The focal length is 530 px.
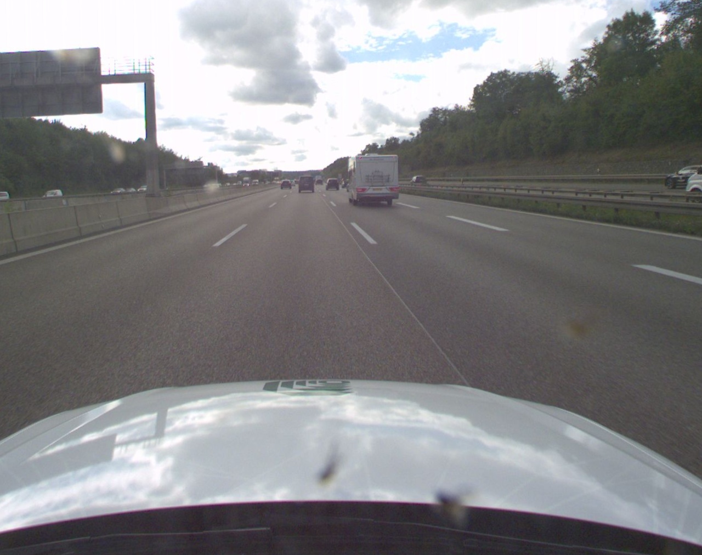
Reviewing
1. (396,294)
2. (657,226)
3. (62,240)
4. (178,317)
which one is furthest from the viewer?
(657,226)

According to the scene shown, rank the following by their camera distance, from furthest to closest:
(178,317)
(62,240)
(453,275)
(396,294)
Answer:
(62,240), (453,275), (396,294), (178,317)

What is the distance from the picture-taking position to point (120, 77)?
28637 mm

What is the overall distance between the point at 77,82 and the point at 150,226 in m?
17.4

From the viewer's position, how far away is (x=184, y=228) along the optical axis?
54.3 feet

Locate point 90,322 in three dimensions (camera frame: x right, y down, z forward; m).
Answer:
(-2.83, 0.48, 5.66)

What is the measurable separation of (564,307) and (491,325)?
1239 mm

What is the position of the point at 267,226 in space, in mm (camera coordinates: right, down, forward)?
(-2745, -1605, 16868)

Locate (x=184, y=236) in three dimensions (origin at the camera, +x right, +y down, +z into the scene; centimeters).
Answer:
(-468, -111, 1440)

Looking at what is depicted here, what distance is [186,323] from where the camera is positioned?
5.75 meters

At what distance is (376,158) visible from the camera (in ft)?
88.4

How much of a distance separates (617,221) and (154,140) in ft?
79.6

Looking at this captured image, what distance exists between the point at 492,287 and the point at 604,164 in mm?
49522

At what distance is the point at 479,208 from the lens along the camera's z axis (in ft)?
80.2

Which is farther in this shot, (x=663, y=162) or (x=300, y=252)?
(x=663, y=162)

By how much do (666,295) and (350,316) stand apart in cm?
394

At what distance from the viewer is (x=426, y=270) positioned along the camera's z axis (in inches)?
344

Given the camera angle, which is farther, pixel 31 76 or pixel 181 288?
pixel 31 76

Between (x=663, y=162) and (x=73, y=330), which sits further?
(x=663, y=162)

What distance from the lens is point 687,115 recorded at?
41742 millimetres

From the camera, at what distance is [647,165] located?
147 ft

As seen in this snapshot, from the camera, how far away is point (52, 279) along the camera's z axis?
8.17 metres

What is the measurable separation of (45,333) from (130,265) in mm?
4409
